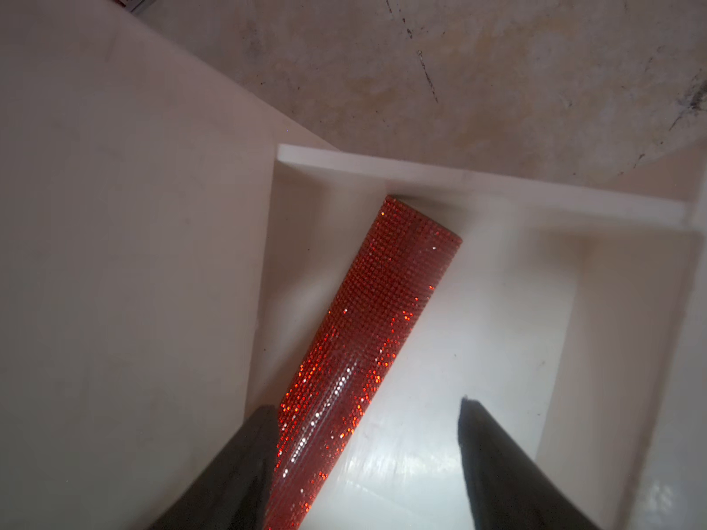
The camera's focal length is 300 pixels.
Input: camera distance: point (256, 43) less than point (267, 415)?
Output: nope
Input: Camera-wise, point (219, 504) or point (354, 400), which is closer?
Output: Point (219, 504) is nearer.
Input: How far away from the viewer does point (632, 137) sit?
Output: That's 180 mm.
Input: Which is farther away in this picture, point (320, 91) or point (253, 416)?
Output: That's point (320, 91).
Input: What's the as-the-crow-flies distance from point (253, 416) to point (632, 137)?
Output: Somewhere around 255 mm.
